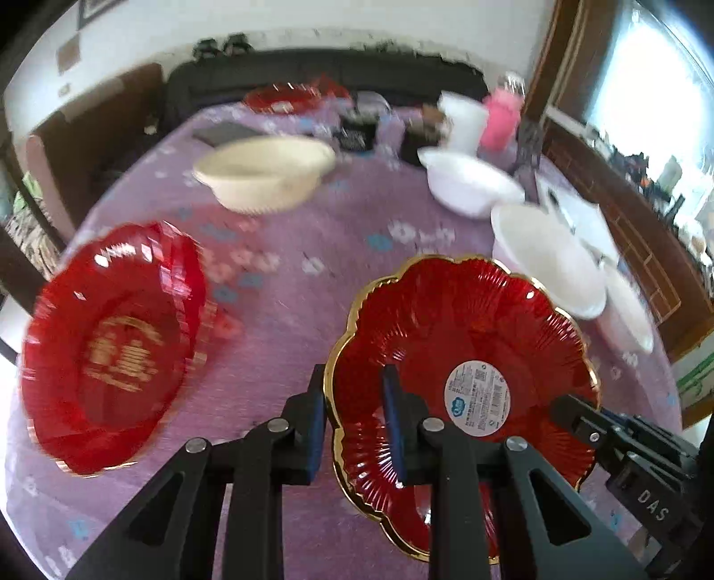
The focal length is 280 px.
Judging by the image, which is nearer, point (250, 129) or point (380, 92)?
point (250, 129)

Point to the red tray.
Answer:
(112, 348)

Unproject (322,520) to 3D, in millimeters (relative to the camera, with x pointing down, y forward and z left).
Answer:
(131, 123, 20)

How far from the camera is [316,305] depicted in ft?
0.688

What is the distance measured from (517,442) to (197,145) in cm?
52.8

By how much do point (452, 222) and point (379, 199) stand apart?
88mm

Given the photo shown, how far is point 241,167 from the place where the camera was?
0.921ft

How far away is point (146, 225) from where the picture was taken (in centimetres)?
17.6

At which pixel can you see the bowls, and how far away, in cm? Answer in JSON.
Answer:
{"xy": [549, 259], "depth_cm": 26.1}

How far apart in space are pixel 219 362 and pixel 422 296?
142 millimetres

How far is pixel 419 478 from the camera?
2.49 inches

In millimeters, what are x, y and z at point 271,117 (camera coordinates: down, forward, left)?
(-353, 426, 163)

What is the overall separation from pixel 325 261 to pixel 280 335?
0.079 metres

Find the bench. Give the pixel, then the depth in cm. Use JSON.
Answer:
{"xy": [290, 312], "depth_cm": 20.3}

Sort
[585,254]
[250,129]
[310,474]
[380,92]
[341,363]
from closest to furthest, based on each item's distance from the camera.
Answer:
[310,474]
[341,363]
[585,254]
[250,129]
[380,92]

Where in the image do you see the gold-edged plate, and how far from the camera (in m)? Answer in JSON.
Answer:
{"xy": [469, 339], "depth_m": 0.149}

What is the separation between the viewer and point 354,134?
34.6 cm

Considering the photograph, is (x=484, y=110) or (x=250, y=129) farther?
(x=250, y=129)

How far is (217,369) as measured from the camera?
0.554 feet

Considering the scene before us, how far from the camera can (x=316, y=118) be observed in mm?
435

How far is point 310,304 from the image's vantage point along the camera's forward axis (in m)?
0.210
